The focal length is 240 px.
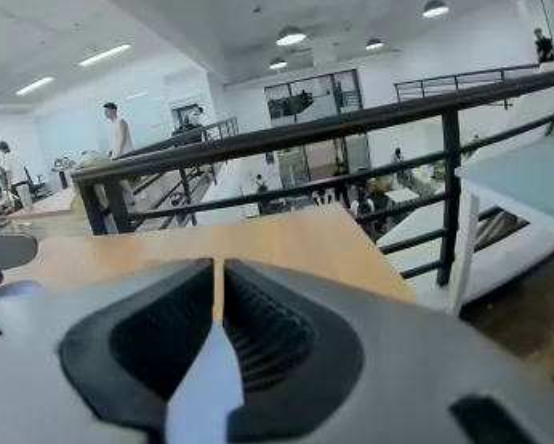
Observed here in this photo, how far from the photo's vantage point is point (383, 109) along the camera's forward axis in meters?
0.759

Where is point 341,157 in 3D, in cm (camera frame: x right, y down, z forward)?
(207.6, -190.8, 746.1)

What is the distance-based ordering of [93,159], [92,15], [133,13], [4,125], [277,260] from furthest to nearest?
[4,125]
[92,15]
[133,13]
[93,159]
[277,260]

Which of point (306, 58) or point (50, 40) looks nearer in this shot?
point (50, 40)

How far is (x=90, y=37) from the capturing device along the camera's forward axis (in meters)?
2.856

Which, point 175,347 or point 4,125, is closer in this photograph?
point 175,347

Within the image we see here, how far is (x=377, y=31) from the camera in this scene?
193.90 inches

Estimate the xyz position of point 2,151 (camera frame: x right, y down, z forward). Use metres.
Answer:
(-4.592, -0.786, 2.342)

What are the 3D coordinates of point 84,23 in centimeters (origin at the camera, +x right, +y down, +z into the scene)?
(-344.4, -341.2, 240.2)

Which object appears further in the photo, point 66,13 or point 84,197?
point 66,13

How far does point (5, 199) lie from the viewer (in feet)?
9.367

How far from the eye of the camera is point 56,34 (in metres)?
2.314

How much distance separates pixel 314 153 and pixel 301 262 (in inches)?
280.43

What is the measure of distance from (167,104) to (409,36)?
628.8cm

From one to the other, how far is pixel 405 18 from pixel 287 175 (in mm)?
5315

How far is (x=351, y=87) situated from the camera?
6072 mm

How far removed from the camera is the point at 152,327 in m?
0.078

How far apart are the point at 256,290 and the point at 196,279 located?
0.026 meters

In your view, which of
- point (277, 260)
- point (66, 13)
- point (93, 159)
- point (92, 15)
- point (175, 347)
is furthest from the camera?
point (92, 15)

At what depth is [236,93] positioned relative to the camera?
6002 millimetres

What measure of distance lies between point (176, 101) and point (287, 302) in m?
5.335

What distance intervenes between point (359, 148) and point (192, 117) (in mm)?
5130

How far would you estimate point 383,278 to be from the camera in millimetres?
469
